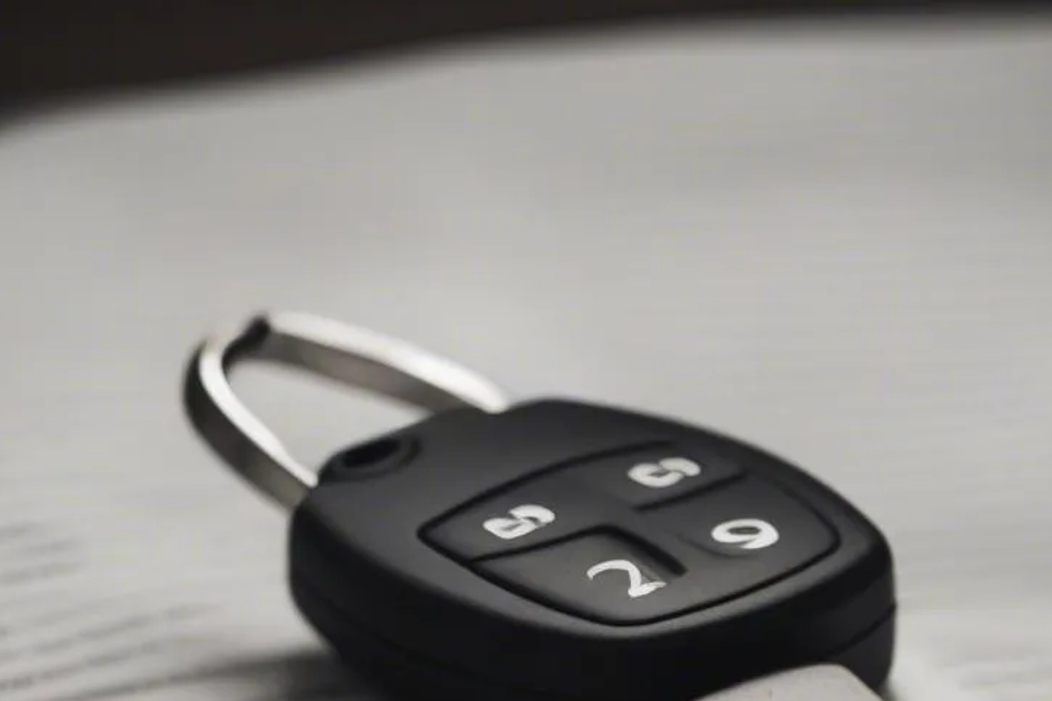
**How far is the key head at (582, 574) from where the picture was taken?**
19.9 cm

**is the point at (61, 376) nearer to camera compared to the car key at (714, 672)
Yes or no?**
no

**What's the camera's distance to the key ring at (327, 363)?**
23.0 cm

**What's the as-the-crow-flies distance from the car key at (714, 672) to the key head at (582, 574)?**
1.2 cm

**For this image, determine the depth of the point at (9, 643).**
22.0 cm

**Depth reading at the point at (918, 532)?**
24.5 cm

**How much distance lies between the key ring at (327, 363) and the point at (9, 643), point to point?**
3.3 cm

